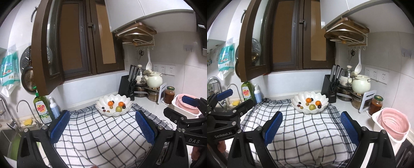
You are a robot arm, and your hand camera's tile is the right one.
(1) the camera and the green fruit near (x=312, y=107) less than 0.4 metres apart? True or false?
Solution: False
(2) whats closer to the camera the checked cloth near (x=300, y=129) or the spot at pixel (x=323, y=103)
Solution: The checked cloth near (x=300, y=129)
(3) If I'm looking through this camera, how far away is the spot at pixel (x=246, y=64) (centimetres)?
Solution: 32 centimetres
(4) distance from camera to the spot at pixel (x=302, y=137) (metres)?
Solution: 0.34 metres
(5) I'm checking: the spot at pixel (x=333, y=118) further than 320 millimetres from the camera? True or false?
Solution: True
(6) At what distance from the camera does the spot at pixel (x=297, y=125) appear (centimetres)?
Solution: 43 centimetres
